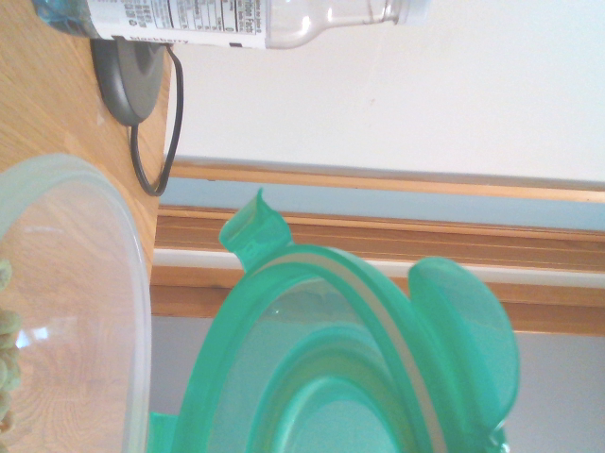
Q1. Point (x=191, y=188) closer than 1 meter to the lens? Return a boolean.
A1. false

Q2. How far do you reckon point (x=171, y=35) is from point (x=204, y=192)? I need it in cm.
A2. about 139.4 centimeters

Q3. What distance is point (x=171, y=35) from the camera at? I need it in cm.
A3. about 29.8 centimeters

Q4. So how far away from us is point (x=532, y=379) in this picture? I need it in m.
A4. about 1.860 meters

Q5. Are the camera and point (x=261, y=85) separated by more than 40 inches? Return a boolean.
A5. false

